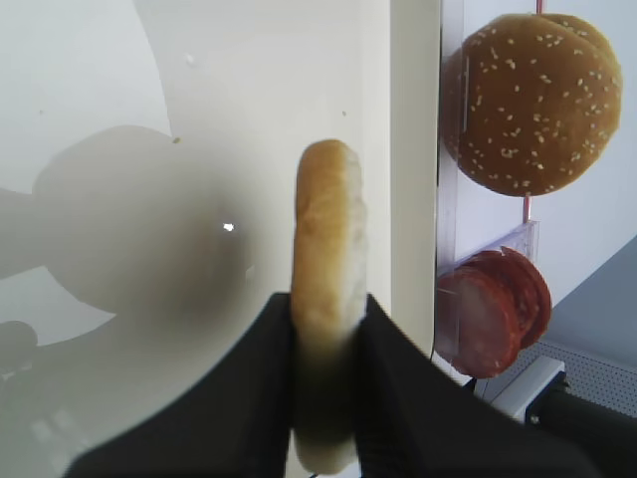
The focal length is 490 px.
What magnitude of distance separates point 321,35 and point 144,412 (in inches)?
6.73

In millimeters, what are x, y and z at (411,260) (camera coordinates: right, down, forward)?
(52, 25, 277)

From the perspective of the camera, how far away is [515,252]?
30.4 centimetres

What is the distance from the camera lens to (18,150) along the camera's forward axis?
5.57 inches

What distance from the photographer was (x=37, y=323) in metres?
0.152

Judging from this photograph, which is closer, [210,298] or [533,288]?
[210,298]

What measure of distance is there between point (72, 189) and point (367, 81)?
148 mm

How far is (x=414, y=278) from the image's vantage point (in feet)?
0.916

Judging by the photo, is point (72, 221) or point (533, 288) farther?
point (533, 288)

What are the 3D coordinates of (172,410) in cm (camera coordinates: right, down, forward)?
(-2.1, 2.7, 6.9)

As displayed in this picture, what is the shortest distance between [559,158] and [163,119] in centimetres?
18.4

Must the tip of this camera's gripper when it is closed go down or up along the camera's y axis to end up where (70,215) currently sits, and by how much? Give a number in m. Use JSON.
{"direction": "up", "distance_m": 0.028}

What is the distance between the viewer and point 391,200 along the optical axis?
10.76 inches

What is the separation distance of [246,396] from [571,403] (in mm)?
446

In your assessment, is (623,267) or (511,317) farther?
(623,267)

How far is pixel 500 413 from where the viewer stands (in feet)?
0.223

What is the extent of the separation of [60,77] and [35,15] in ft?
0.057

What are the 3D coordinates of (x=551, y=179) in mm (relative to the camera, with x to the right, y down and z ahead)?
(116, -18, 246)

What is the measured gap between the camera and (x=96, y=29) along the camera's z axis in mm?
151

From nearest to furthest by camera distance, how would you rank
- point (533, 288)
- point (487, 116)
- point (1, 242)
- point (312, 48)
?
point (1, 242) → point (312, 48) → point (487, 116) → point (533, 288)

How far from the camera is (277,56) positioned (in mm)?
202

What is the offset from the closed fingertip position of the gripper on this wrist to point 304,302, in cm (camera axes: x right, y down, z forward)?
(-0.4, -1.0, -2.0)

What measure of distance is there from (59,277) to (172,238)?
4.0cm

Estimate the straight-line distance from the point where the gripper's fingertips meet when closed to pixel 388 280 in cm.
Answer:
16.9

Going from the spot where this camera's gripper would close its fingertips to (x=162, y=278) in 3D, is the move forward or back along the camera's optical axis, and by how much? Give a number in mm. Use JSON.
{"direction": "forward", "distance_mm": 59}

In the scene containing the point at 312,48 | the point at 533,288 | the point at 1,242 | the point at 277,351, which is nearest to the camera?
the point at 277,351

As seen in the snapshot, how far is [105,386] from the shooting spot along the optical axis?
17.1 cm
